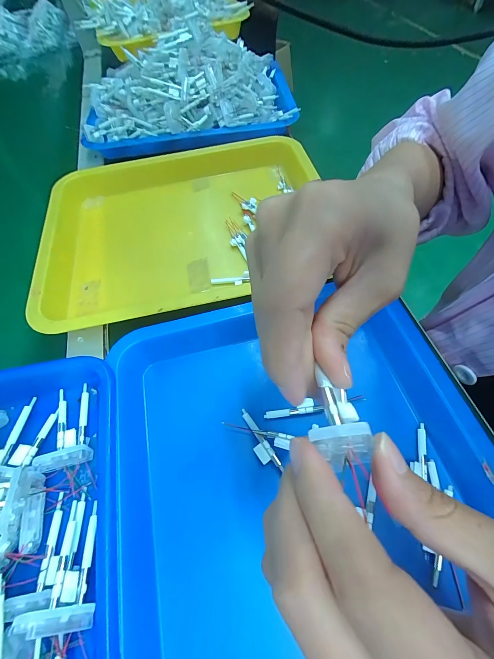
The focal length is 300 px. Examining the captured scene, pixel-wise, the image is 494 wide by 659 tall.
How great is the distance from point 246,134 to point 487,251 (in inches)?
14.36

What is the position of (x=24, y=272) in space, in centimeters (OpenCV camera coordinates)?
(-79.2, -20.1, 107.5)

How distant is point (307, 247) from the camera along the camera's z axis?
9.9cm

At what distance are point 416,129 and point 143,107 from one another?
384 mm

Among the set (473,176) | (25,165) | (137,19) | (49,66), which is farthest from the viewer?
(25,165)

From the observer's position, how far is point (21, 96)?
2.740 feet

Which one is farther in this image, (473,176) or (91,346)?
(91,346)

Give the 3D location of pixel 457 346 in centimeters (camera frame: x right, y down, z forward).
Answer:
(18.5, 1.5, 26.5)

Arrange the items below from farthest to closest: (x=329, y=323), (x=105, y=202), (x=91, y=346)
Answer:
(x=105, y=202) > (x=91, y=346) > (x=329, y=323)

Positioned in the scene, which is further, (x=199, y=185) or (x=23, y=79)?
(x=23, y=79)

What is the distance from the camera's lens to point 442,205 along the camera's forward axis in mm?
253

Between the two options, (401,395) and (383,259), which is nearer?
(383,259)

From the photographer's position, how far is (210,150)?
41.6cm

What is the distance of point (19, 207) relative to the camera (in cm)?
99.2

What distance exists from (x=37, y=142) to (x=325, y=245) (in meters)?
1.181

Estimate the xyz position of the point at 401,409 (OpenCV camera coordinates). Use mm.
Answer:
(127, 65, 248)

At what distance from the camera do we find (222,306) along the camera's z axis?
28.0 centimetres

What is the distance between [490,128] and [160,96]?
0.418m

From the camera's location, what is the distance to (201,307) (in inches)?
11.09

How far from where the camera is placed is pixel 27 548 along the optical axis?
0.613 ft

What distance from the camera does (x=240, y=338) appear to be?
282 mm

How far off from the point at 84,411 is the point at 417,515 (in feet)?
0.781

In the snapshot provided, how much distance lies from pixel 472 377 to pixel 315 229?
0.252 m
